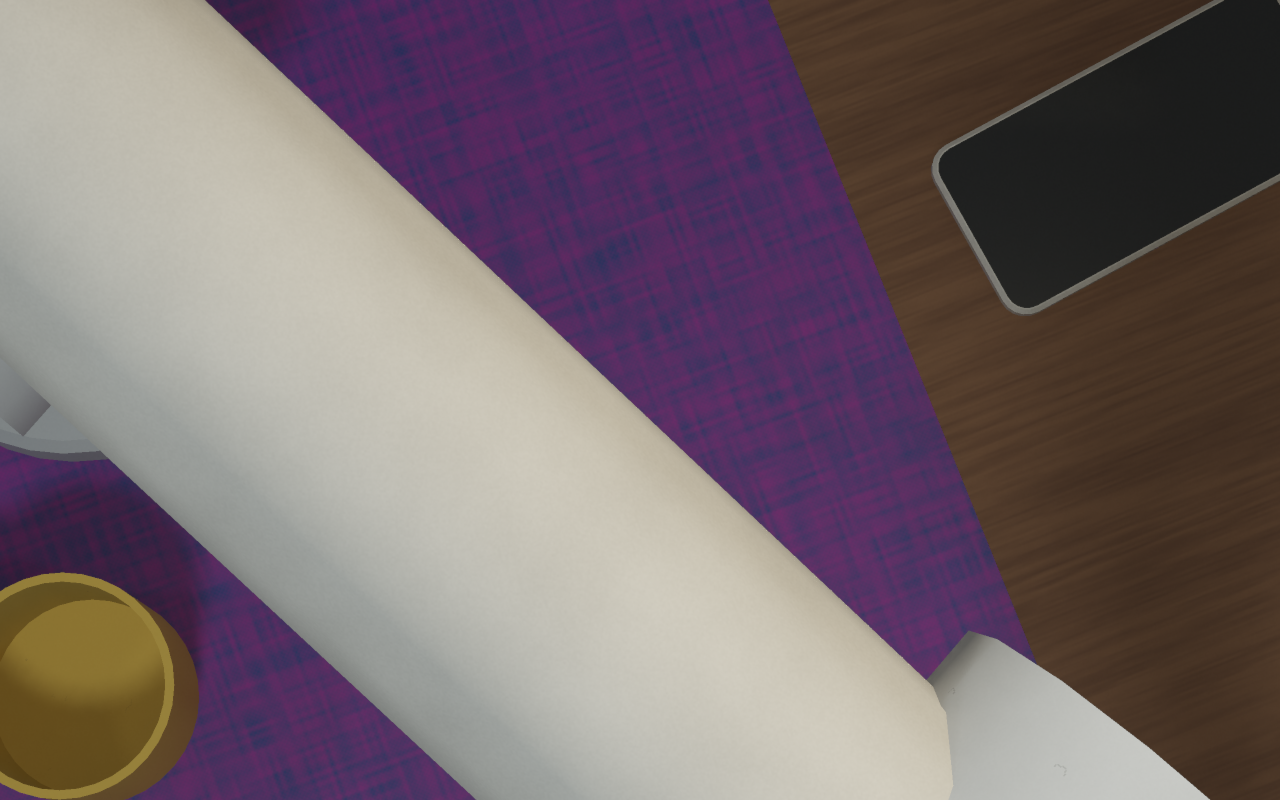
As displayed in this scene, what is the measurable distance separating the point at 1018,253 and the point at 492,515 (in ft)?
2.33

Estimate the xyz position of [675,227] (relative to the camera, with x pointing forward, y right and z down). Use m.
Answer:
(1.490, 0.013, -0.062)

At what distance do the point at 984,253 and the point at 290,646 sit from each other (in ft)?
0.93

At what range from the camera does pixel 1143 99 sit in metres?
1.49

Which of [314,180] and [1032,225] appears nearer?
[314,180]

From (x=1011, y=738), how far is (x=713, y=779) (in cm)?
6.0

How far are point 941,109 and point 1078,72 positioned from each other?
0.05m

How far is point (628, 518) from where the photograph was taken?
804 mm

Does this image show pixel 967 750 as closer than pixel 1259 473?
Yes

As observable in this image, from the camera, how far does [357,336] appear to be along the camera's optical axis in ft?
2.60

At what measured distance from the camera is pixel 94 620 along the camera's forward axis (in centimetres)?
146.7

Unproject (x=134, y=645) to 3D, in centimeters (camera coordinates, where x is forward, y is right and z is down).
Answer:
(146.6, -17.8, 8.7)

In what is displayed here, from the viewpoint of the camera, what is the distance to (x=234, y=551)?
2.669 ft

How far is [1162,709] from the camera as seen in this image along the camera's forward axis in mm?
1471

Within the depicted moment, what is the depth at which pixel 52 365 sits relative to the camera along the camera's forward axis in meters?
0.80

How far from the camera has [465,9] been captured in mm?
1499

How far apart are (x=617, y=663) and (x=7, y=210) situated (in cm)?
14.5

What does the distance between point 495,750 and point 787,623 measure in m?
0.06

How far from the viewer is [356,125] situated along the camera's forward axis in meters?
1.49

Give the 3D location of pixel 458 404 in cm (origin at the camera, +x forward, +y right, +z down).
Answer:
(79.7, -3.5, 0.1)

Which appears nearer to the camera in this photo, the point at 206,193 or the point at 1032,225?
the point at 206,193
